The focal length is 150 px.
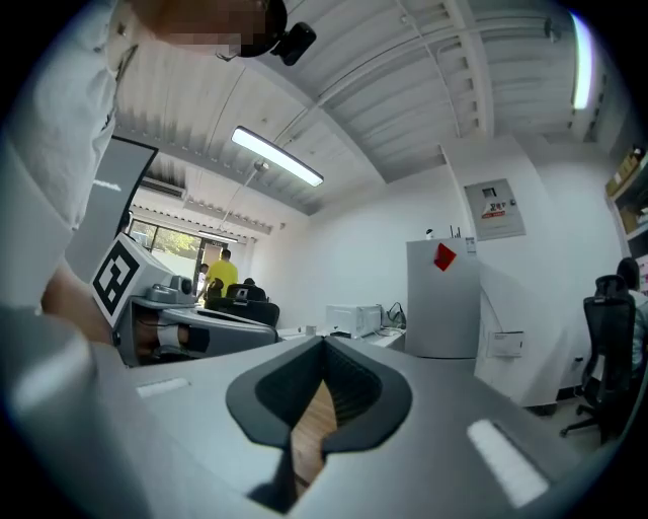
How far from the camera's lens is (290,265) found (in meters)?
3.335

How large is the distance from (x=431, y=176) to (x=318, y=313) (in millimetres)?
2628

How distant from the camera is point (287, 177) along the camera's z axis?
2.375m

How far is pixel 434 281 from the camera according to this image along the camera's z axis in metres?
0.924

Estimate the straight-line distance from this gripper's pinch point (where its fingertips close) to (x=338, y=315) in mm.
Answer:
1144

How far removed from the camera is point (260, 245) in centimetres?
480.7

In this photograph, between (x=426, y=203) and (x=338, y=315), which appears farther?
(x=426, y=203)

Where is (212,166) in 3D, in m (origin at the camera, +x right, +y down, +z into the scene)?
(-1.794, -1.462, 1.875)

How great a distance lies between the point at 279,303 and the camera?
3.321 m

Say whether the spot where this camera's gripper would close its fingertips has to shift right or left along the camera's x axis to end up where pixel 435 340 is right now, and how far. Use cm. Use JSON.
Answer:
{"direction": "right", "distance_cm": 74.8}

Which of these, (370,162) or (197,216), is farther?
(197,216)

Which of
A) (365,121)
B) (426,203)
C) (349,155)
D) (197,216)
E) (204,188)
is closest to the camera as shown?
(365,121)

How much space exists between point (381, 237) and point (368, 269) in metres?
0.461

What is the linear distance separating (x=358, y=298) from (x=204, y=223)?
5.007 meters

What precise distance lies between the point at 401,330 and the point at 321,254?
178.5 cm

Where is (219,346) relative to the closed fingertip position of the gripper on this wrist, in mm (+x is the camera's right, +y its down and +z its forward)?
(-84, 22, -1)

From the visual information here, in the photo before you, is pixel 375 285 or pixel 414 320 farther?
pixel 375 285

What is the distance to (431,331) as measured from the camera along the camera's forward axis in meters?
0.859

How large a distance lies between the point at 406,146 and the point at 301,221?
2.508 metres

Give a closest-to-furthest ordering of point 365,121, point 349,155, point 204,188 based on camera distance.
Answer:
point 365,121, point 349,155, point 204,188

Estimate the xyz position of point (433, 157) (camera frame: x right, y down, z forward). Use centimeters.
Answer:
(149.1, -140.3, 162.4)

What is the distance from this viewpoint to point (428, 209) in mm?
1597

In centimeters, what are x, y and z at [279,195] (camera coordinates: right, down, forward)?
(-87.1, -122.3, 273.0)

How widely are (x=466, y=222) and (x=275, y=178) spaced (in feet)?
9.092

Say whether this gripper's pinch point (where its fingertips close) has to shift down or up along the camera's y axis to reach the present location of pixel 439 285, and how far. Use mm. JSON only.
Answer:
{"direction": "down", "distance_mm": 125}

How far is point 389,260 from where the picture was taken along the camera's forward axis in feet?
6.067

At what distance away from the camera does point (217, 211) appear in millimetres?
3363
